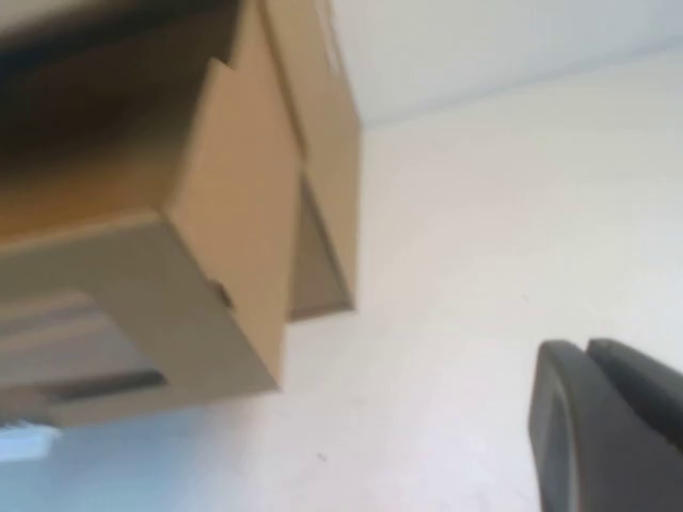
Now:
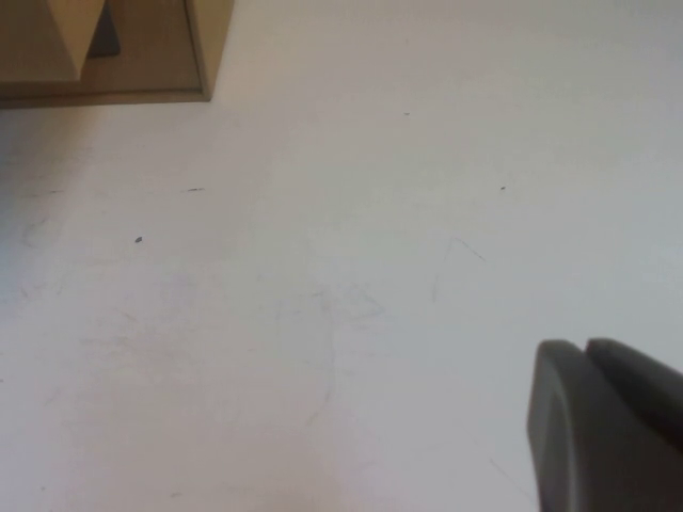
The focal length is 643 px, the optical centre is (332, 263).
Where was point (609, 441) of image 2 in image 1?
on the gripper
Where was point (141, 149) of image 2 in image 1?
[310, 367]
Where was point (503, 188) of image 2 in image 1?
hidden
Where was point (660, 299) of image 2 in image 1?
out of view
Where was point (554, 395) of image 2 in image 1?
on the gripper
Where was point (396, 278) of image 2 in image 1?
hidden
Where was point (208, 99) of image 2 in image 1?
[354, 308]
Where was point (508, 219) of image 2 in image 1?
hidden
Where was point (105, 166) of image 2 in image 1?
[285, 388]
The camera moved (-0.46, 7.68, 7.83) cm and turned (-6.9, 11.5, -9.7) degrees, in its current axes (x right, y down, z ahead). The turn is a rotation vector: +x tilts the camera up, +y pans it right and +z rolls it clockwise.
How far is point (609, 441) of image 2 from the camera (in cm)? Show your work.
Same point in image 1: it moves with the camera, so can't triangulate
Depth ≈ 8.0 cm
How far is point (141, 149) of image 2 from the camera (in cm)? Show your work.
Same point in image 1: (310, 367)
Lens distortion: small
Corrected for the turn = (310, 367) rotated by (6.9, -11.5, 9.7) degrees = (168, 274)
Disparity in y = 274 − 149 = 125 px
Pixels from centre = 274 − 263 = 11 px
Depth = (focal length × move down − pixels from centre × move ahead) ÷ disparity = (643 × 7.68 − 11 × 7.83) ÷ 125 = (4938.24 − 86.13) ÷ 125 = 4852.11 ÷ 125 = 38.8 cm
